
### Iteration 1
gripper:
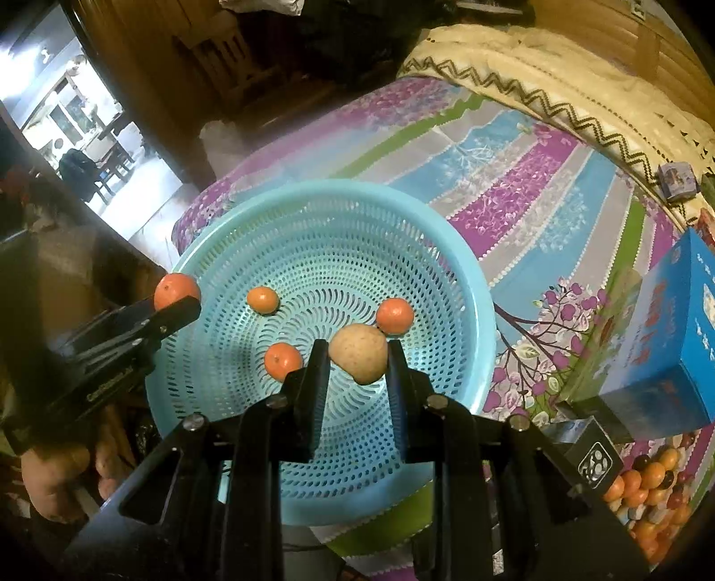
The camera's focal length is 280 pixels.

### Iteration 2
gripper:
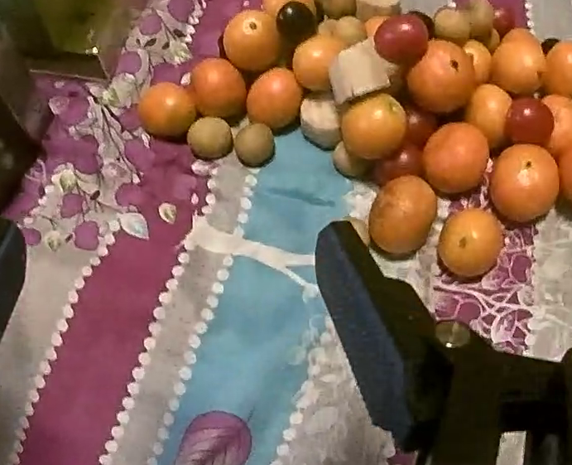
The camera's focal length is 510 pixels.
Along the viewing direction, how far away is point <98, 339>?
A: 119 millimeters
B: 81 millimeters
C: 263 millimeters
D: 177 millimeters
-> C
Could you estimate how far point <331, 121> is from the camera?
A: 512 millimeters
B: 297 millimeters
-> B
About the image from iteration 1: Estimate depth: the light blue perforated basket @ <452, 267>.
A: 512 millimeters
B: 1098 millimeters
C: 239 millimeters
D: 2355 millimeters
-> C
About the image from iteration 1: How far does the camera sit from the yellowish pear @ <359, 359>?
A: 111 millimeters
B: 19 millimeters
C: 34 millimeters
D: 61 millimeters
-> A
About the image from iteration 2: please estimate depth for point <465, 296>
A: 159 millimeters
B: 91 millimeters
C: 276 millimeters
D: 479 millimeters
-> C
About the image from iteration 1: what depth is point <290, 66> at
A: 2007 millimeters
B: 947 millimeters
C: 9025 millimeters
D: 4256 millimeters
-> B
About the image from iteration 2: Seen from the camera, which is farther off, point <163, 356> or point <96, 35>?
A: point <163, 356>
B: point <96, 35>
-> B
